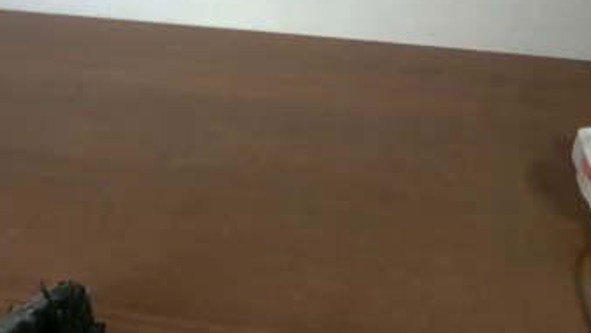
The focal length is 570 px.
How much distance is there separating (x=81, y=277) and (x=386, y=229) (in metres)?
0.18

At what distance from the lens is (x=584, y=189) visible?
34.7 cm

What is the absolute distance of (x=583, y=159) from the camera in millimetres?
347

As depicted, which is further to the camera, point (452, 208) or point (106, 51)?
point (106, 51)

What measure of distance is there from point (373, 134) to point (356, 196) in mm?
81

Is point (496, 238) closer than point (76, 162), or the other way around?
point (496, 238)

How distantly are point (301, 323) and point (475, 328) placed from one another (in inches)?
3.62

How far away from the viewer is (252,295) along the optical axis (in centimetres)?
32.6

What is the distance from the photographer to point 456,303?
31.5 cm

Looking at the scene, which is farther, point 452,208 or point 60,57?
point 60,57

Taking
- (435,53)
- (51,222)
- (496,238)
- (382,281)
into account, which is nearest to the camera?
(382,281)

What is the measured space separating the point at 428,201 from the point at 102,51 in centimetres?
37.1

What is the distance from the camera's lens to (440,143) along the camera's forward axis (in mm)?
446

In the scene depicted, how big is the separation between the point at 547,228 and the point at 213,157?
0.24 metres

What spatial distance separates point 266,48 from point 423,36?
168 millimetres

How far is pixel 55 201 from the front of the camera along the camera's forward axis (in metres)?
0.40

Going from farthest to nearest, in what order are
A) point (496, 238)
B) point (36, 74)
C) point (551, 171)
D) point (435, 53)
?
point (435, 53)
point (36, 74)
point (551, 171)
point (496, 238)

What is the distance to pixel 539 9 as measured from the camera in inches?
21.75

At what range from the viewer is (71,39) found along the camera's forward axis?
0.61 meters

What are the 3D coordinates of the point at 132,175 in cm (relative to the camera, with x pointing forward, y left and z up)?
(41.8, 11.1, -0.5)

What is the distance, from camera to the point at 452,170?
41.7 centimetres

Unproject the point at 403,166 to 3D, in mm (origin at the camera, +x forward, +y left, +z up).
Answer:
(422, -81, 0)

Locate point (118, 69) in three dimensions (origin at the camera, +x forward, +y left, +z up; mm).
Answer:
(553, 163, 92)
